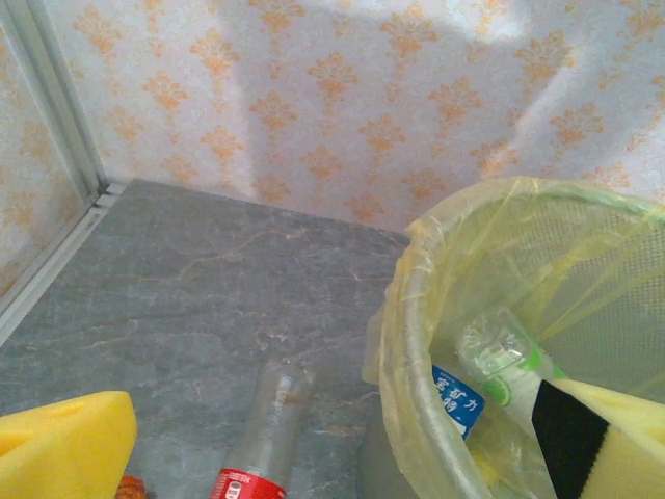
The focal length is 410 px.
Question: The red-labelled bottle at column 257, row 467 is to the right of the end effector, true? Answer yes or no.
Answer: No

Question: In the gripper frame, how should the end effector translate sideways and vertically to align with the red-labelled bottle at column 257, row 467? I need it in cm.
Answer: It's 6.4 cm to the left and 24.5 cm down in the gripper's frame.

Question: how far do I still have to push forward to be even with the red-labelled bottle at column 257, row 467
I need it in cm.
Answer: Still 16.1 cm.

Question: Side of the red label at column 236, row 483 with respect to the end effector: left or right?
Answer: Left for the red label at column 236, row 483.

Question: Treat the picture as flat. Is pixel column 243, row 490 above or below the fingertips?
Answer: Pixel column 243, row 490 appears below the fingertips in the picture.

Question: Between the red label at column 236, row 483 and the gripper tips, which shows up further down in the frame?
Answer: In the frame, the red label at column 236, row 483 appears further down.

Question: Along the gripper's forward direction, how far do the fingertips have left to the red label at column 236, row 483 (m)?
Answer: That'd be 0.146 m.

